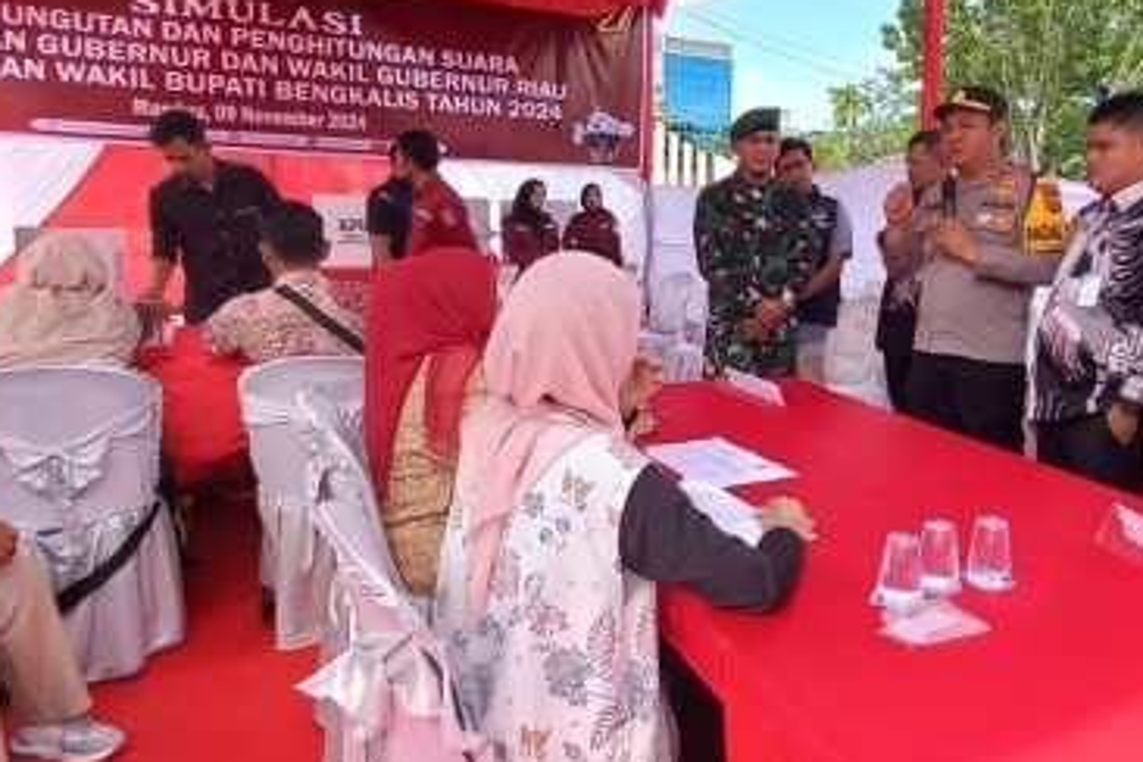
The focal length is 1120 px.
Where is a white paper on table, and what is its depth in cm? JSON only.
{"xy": [716, 463], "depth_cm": 188.3}
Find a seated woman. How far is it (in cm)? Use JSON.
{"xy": [585, 598], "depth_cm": 133.9}
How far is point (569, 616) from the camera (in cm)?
134.8
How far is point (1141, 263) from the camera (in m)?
2.153
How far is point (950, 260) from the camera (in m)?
2.747
